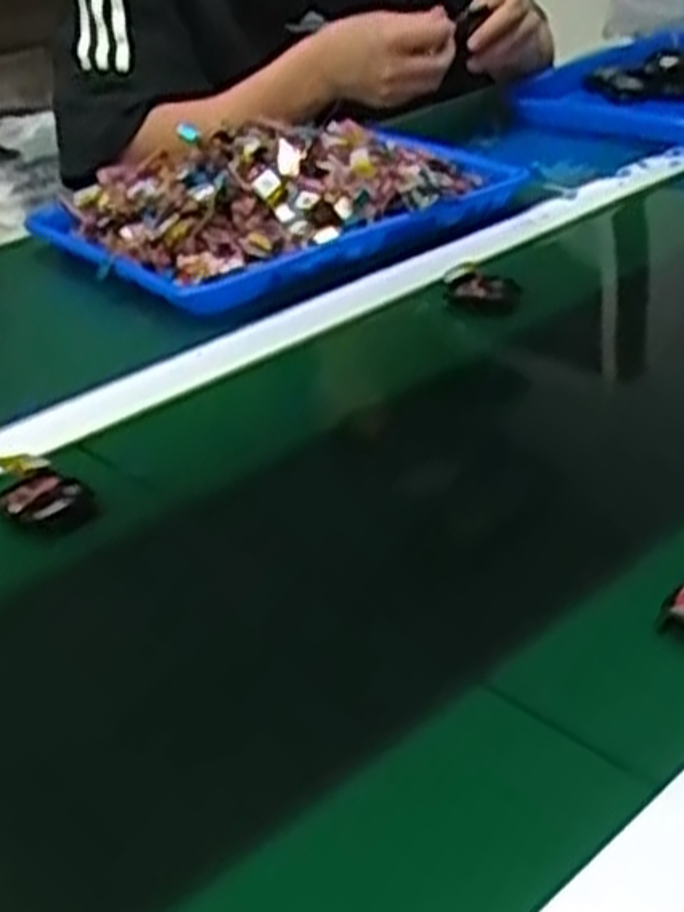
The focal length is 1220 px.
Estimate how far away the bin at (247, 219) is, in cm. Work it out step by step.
Endpoints: (28, 228), (528, 176)
Real size ≈ 39.1 cm
Apparent size = √((528 − 28)² + (228 − 176)²) = 503 px
Depth = focal length × real size ÷ apparent size = 1220 × 39.1 ÷ 503 = 94.8 cm
